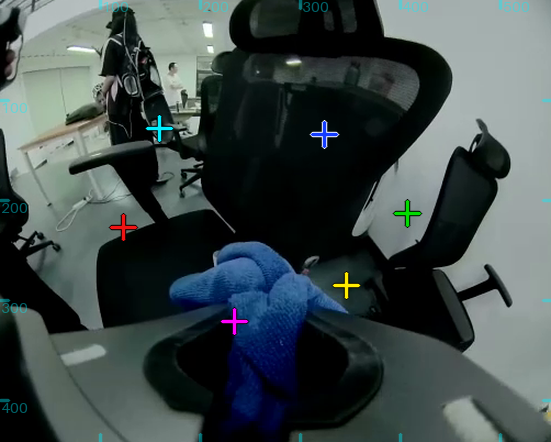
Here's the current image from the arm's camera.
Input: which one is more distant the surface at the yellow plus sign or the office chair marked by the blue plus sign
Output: the surface at the yellow plus sign
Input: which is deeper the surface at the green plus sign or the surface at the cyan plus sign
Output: the surface at the cyan plus sign
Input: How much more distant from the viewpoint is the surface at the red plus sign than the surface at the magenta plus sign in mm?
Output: 999 millimetres
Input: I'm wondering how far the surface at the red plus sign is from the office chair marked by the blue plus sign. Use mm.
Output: 1596 millimetres
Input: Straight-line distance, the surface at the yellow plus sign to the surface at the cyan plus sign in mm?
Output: 2005 millimetres
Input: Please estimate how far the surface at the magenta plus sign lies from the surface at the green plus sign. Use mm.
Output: 1322 millimetres
